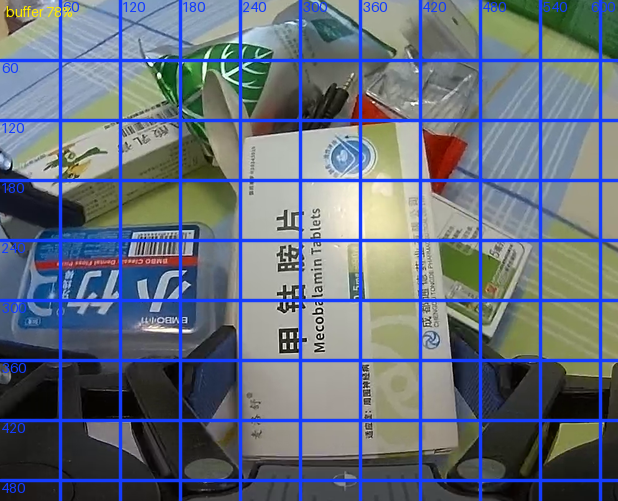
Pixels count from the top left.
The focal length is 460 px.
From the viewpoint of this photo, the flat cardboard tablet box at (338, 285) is 15 centimetres away.
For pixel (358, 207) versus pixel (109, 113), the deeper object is pixel (109, 113).
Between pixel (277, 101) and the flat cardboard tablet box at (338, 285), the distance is 12 centimetres.
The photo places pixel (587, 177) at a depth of 25 centimetres.
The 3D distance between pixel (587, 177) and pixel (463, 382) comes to 21 centimetres.
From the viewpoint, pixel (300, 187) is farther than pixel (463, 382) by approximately 5 centimetres.
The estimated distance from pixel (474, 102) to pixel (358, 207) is 18 centimetres.
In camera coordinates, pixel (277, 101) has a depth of 23 centimetres.
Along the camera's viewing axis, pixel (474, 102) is 29 centimetres out.
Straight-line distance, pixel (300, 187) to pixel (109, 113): 18 centimetres.
